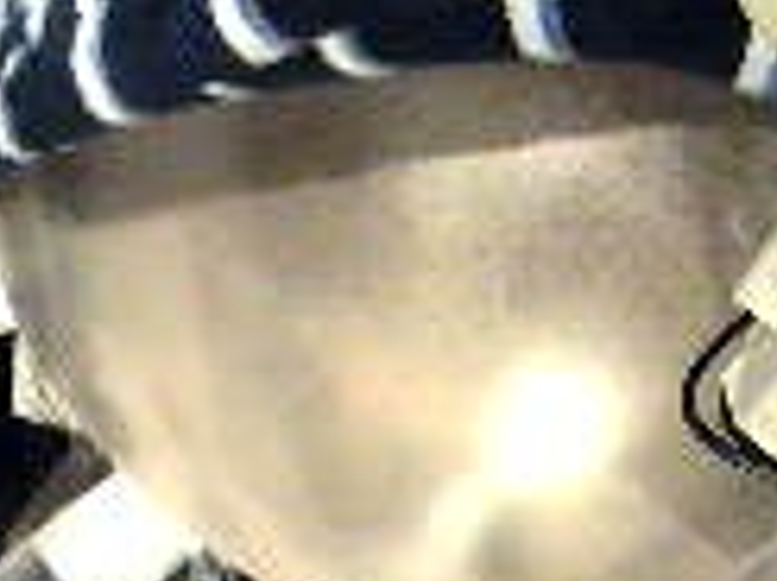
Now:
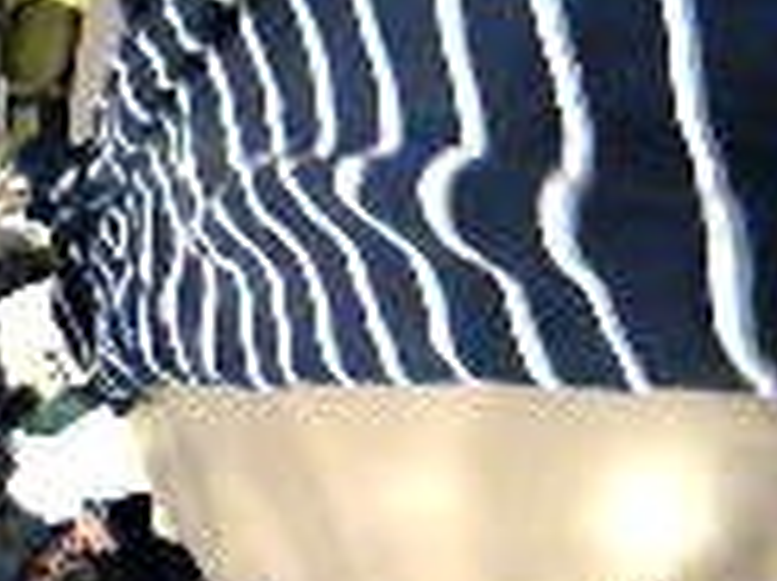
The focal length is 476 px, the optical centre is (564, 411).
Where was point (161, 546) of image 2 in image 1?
[22, 428]
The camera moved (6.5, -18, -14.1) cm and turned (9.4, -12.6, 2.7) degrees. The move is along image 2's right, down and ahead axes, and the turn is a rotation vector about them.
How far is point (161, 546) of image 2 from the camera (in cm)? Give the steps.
Same point in image 1: (22, 428)
Lens distortion: too large to triangulate
Estimated depth ≈ 130.0 cm
